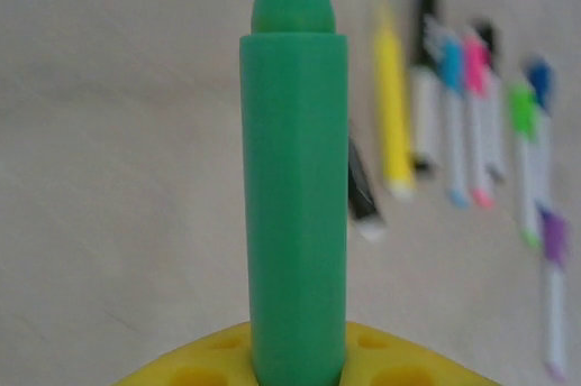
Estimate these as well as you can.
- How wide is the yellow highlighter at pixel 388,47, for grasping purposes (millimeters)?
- 17 millimeters.
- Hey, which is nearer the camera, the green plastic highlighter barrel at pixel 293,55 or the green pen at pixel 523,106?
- The green plastic highlighter barrel.
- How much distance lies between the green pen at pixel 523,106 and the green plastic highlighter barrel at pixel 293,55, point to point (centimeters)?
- 29.2 centimeters.
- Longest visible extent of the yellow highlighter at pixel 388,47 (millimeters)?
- 128 millimeters.
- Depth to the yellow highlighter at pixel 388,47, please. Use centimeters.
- 27.1 centimeters.
